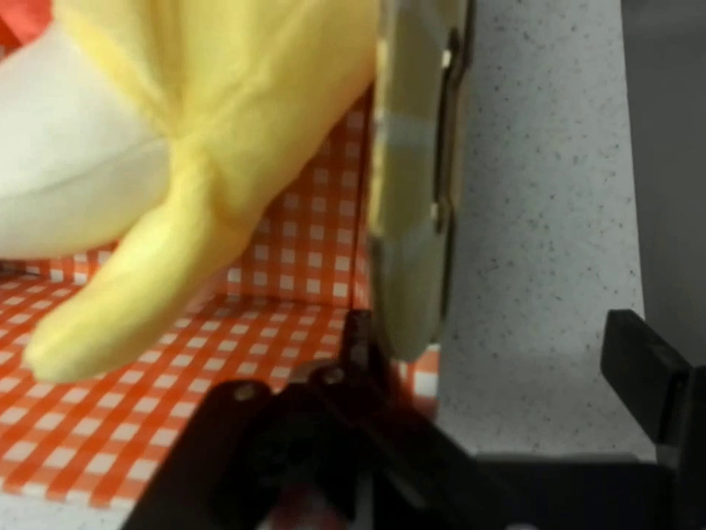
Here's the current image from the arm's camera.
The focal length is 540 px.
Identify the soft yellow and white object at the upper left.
It is a plush toy that looks like a partly peeled banana.
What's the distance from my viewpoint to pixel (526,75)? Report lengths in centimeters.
19
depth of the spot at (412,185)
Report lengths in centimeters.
8
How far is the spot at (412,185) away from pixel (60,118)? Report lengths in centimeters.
7
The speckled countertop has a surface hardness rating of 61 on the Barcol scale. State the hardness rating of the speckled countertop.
The speckled countertop has a hardness rating of 61 on the Barcol scale.
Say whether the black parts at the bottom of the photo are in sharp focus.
No, the black parts at the bottom look dark and blurry.
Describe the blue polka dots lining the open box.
The lining has no blue polka dots; it has an orange and white checked pattern.
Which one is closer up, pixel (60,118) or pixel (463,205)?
pixel (60,118)
